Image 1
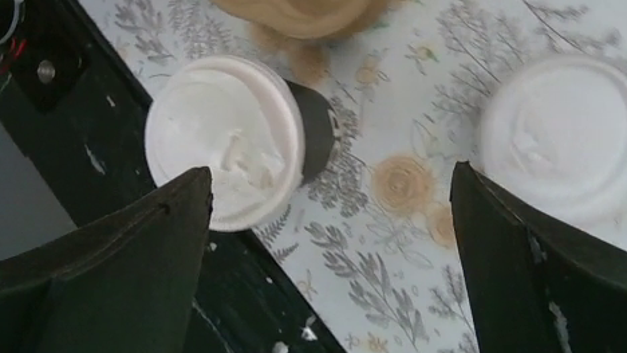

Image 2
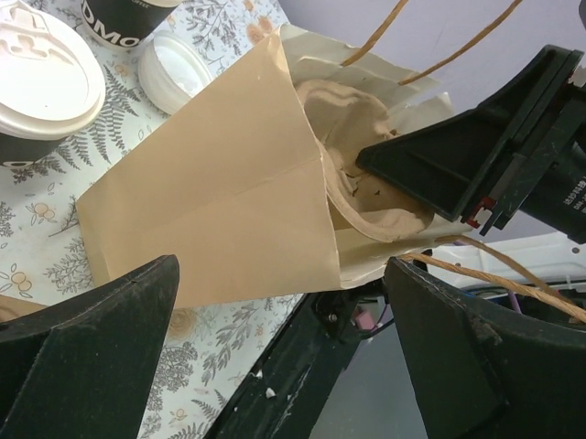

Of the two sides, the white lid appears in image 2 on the left.
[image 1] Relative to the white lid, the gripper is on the left.
